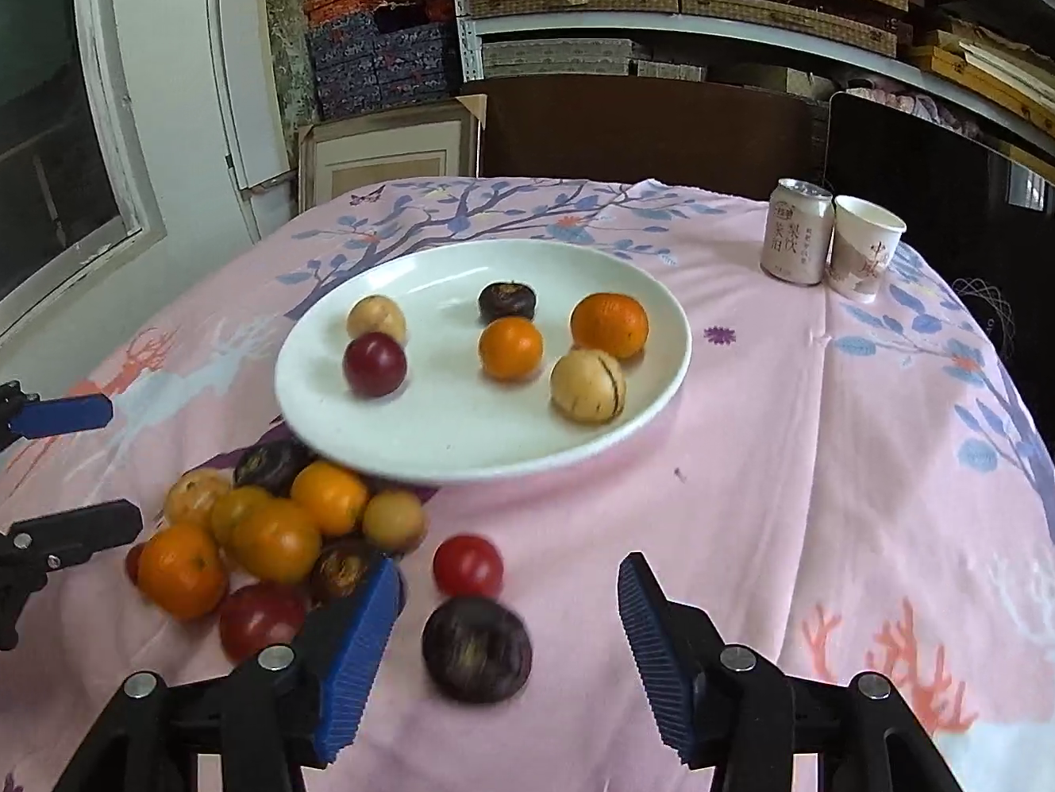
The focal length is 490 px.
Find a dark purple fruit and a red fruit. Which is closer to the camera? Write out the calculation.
Dark purple fruit: pixel (478, 647), depth ≈ 16.2 cm
Red fruit: pixel (468, 566), depth ≈ 18.7 cm
Compare the depths: 16.2 < 18.7
Answer: dark purple fruit
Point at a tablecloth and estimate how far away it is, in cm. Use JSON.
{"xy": [786, 455], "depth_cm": 23.7}
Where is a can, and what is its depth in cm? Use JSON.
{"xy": [798, 233], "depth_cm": 34.9}
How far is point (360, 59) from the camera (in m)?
1.145
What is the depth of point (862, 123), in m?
0.665
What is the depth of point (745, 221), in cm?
48.7
